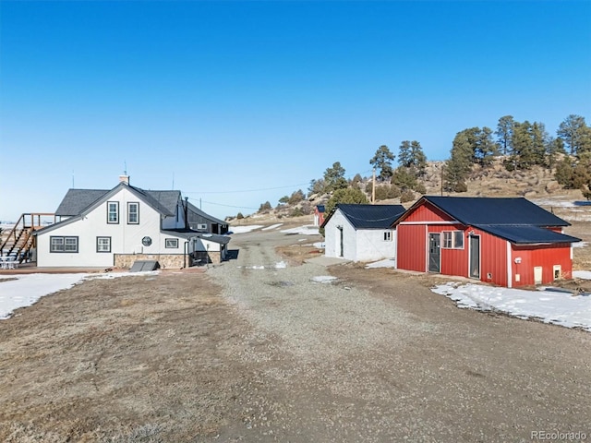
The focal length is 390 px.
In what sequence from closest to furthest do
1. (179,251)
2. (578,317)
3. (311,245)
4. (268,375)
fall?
(268,375) < (578,317) < (179,251) < (311,245)

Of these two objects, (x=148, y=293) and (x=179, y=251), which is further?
(x=179, y=251)

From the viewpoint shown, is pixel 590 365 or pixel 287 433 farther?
pixel 590 365

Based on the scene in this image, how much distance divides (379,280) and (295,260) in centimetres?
1178

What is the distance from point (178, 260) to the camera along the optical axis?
2825 centimetres

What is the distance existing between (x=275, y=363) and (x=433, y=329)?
5.04 metres

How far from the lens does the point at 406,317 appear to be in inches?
485

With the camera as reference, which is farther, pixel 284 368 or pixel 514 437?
pixel 284 368

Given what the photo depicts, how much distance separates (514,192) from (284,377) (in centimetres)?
6269

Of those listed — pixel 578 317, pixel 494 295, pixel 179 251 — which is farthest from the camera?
pixel 179 251

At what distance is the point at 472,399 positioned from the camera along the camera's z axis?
20.7 ft

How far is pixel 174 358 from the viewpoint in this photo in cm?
845

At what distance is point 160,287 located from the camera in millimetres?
19031

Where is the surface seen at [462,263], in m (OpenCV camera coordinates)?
(8.71, 2.19, 20.27)

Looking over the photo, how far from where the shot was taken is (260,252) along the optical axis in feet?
126

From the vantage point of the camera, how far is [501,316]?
1234 cm

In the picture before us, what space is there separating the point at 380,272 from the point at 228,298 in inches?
452

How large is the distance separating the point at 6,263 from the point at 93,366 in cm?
2480

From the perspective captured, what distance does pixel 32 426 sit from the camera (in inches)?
217

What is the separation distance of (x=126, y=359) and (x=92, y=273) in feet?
61.6

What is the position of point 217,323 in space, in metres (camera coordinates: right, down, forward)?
(-2.33, 3.05, 11.60)

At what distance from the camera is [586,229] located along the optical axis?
114ft

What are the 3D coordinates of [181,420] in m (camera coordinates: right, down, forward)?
(-1.68, 2.94, 5.72)
